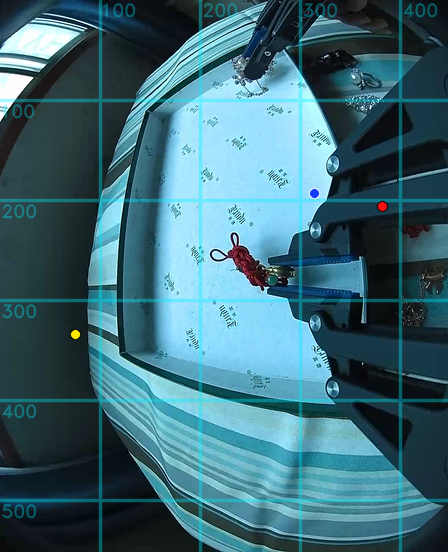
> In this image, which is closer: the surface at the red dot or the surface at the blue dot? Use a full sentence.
Between the surface at the red dot and the surface at the blue dot, the lens is nearest to the surface at the red dot.
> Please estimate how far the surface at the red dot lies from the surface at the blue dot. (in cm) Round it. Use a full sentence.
As the crow flies, the surface at the red dot to the surface at the blue dot is 9 cm.
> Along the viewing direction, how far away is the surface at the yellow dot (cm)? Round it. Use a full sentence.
The camera sees the surface at the yellow dot at a depth of 53 cm.
